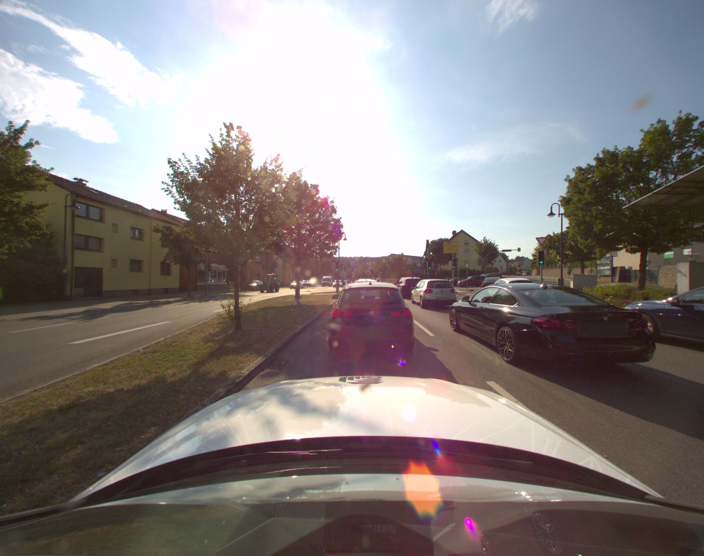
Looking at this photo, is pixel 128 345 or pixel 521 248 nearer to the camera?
pixel 128 345

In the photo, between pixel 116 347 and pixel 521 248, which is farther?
pixel 521 248

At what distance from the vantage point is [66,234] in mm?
17254

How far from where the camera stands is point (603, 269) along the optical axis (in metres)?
38.3

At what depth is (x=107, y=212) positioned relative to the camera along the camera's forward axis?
2007 centimetres

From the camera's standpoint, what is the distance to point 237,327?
7.03 metres

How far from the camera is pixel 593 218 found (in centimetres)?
1253

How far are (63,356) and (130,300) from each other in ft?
58.4

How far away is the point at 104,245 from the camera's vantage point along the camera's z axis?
19837 millimetres

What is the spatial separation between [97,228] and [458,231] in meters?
68.1

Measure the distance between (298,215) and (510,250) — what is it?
53.4 meters

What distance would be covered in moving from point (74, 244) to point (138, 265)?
5801 millimetres

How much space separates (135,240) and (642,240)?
34427 millimetres

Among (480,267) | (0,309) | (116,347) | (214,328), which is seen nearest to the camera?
(116,347)

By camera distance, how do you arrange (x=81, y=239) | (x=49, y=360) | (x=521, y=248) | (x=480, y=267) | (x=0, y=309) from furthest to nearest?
(x=480, y=267), (x=521, y=248), (x=81, y=239), (x=0, y=309), (x=49, y=360)

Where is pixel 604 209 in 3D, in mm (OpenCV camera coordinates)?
(11802, -3165, 12547)

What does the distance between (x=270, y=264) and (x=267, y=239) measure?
50.6 m

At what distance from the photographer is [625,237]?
13050 mm

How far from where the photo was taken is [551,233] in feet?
86.0

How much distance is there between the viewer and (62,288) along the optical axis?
17.3m

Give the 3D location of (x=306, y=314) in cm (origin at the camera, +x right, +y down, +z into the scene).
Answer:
(-197, 148, 1027)

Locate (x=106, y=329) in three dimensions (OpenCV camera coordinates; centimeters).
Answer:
(-793, 167, 834)

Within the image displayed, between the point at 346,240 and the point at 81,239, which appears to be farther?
the point at 346,240
